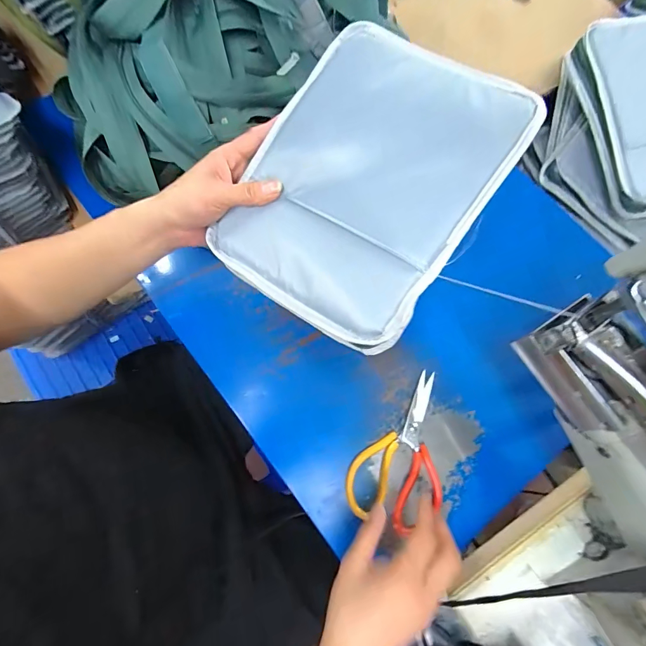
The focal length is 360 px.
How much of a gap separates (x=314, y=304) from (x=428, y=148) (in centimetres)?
18.5

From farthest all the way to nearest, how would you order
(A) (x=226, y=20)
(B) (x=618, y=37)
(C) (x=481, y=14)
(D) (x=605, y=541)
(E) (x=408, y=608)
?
(C) (x=481, y=14) > (B) (x=618, y=37) > (A) (x=226, y=20) > (D) (x=605, y=541) > (E) (x=408, y=608)

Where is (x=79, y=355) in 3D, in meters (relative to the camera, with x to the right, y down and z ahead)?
(-0.549, 0.074, 0.823)

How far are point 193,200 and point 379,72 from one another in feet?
0.749

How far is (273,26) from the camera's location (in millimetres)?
448

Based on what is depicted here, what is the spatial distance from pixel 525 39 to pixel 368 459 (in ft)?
2.616

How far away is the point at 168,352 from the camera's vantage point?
591 mm

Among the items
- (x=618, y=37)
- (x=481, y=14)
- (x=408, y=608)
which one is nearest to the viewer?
(x=408, y=608)

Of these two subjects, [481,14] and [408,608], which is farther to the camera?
[481,14]

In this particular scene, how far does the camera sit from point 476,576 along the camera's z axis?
38.3cm

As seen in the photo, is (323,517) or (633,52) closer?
(323,517)

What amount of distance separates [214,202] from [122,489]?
10.71 inches

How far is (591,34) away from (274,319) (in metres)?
0.620

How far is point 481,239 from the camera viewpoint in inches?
25.97

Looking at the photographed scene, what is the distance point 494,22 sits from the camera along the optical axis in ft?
2.254

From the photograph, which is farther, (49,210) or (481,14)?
(481,14)

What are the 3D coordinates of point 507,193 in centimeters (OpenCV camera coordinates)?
(31.4, -21.9, 61.8)

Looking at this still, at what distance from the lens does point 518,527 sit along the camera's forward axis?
40.5 centimetres

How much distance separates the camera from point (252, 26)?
43.9cm

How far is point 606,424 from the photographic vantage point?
25.2 cm

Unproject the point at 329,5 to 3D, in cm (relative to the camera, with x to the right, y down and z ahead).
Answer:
(0.9, -41.9, 48.1)

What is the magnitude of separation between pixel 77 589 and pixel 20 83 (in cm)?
73.6

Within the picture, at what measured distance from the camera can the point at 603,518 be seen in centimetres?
38.0
